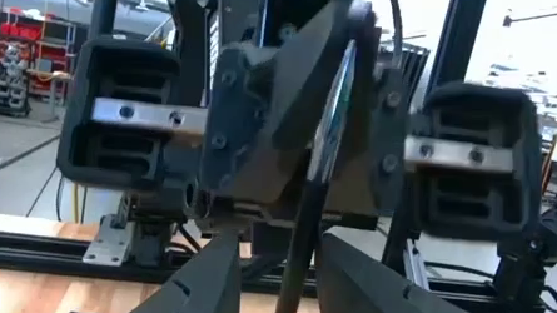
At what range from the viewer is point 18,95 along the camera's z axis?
433.4cm

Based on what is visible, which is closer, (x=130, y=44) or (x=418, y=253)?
(x=130, y=44)

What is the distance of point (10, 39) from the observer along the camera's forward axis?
420.1 cm

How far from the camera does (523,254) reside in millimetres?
660

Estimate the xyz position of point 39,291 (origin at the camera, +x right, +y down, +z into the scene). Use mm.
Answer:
(-281, 158, 445)

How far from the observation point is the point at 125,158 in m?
0.16

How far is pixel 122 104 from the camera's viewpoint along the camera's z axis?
0.16m

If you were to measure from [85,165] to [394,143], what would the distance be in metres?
0.12

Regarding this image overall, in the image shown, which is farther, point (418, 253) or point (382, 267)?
point (418, 253)

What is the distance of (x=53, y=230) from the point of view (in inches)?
23.13

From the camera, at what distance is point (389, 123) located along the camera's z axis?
14.8cm

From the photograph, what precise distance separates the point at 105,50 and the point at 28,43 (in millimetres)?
5061

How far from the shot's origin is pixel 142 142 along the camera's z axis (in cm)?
16.1

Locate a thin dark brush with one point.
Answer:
(298, 224)

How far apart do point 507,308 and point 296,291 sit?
27.10 inches

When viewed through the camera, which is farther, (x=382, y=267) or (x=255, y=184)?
(x=255, y=184)

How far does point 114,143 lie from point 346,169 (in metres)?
0.09

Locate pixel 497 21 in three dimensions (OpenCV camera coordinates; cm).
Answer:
(209.0, -128.6, 412.5)
